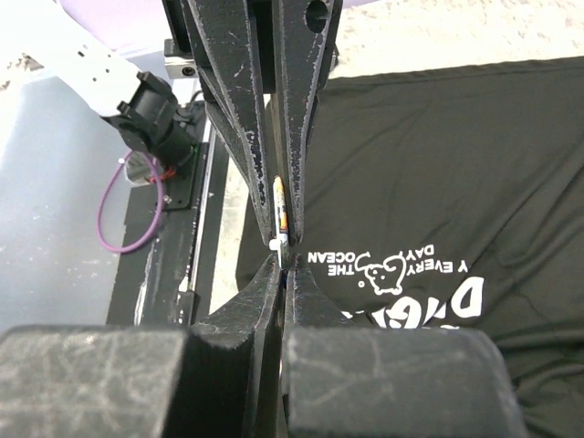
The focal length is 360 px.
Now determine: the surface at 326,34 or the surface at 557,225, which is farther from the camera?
The surface at 557,225.
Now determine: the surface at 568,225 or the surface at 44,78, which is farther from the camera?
The surface at 44,78.
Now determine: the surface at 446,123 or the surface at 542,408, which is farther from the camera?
The surface at 446,123.
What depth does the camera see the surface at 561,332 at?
Around 33.8 cm.
